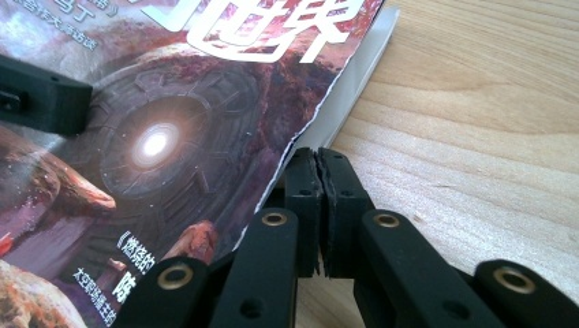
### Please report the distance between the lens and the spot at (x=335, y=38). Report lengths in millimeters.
Close to 101 millimeters.

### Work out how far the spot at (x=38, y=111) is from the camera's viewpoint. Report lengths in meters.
Depth: 0.099 meters.

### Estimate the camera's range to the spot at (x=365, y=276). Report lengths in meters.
Around 0.071 meters.

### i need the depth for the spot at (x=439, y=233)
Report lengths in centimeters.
That's 10.0 centimeters.

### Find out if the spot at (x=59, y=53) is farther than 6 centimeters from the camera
yes

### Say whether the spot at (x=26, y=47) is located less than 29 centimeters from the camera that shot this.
yes

